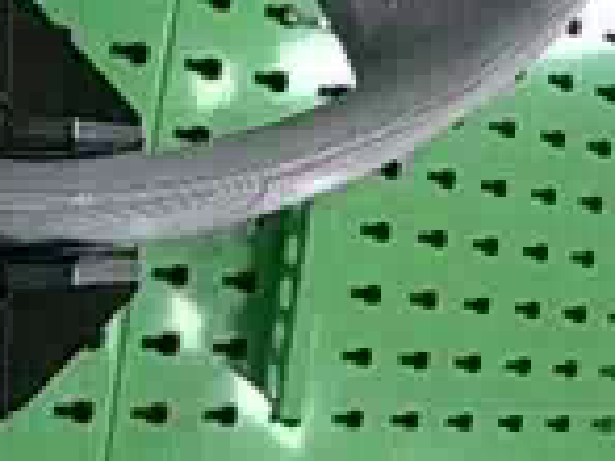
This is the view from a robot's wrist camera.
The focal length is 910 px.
The green pegboard at (449,421) lies at roughly 0.763 m from the camera.
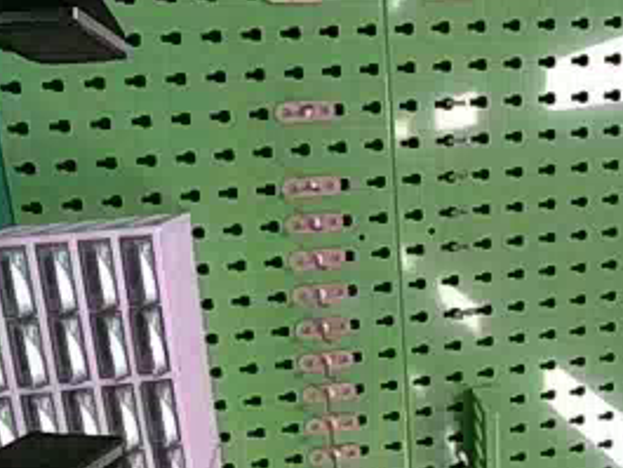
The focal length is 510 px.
The pegboard at (600,217) lies at roughly 0.703 m from the camera.
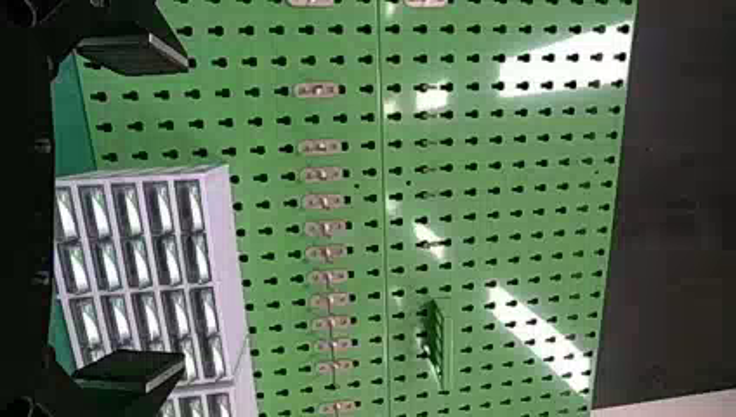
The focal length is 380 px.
The green slotted bracket at (445,343) lies at roughly 0.718 m from the camera.
